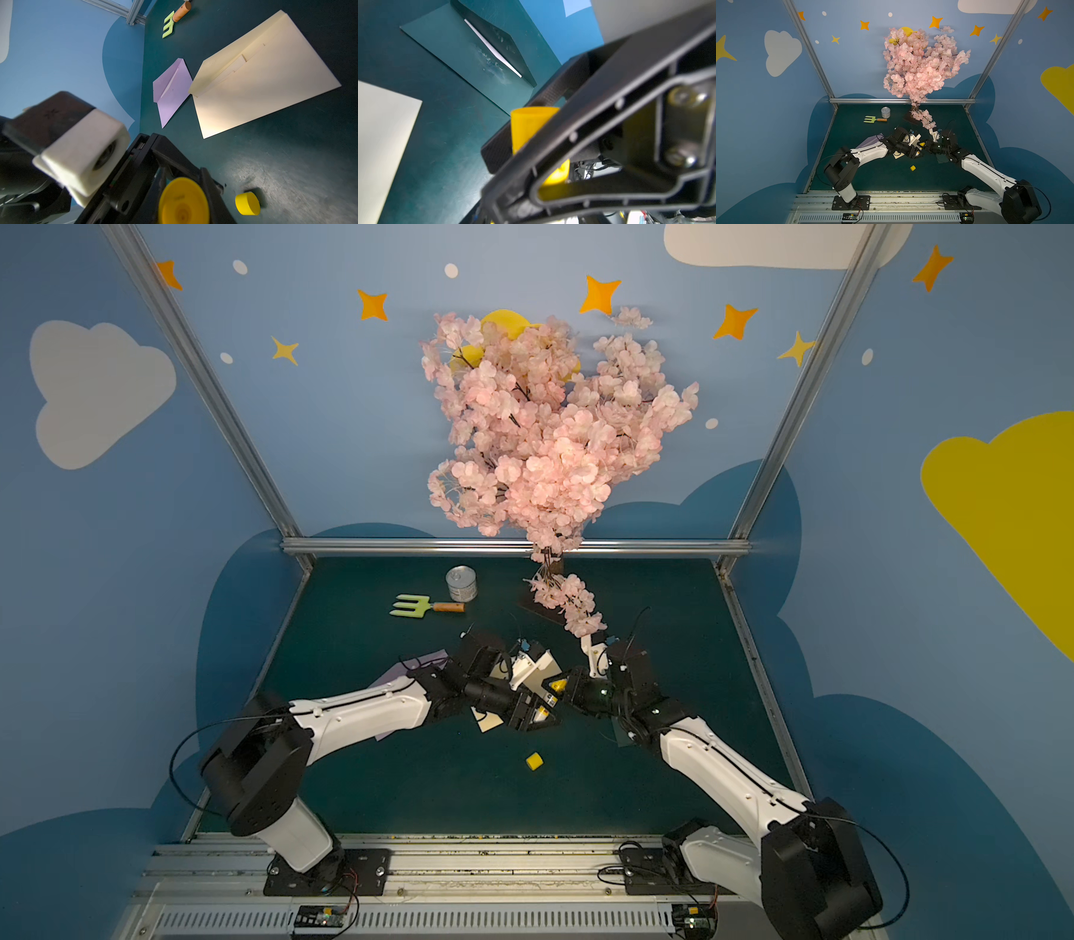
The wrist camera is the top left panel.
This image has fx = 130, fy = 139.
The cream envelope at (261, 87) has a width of 5 inches.
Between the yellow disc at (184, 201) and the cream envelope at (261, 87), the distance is 8 inches.
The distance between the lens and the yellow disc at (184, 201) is 3 inches.
